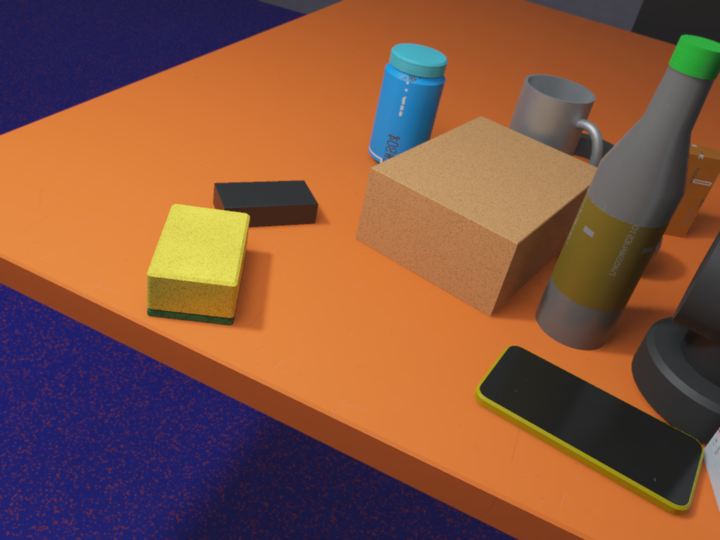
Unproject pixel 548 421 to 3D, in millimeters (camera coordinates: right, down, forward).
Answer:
(124, 100, 452)

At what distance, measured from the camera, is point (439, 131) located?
2.697ft

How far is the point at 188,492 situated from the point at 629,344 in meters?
0.998

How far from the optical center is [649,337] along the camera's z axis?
50.6 centimetres

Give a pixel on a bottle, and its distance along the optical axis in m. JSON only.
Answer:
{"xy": [628, 205], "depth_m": 0.460}

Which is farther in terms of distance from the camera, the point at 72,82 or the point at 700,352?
the point at 72,82

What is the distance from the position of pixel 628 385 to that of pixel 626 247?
0.352 feet

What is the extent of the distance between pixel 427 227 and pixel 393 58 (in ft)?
0.680

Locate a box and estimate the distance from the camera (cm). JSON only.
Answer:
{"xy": [475, 210], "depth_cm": 53.2}

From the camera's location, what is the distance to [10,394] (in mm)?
1411

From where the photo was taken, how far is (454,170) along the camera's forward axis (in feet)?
1.907

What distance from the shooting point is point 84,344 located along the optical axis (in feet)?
5.118

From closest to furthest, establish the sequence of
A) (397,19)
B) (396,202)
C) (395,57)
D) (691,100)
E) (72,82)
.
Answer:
(691,100) < (396,202) < (395,57) < (397,19) < (72,82)

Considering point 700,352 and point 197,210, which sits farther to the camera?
point 197,210

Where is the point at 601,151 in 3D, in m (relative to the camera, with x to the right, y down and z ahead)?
(0.230, -0.113, 0.656)

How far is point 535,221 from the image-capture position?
1.755 feet

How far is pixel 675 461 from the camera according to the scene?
0.443 metres

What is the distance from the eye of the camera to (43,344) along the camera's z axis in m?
1.538

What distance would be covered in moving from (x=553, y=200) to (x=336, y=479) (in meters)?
0.973
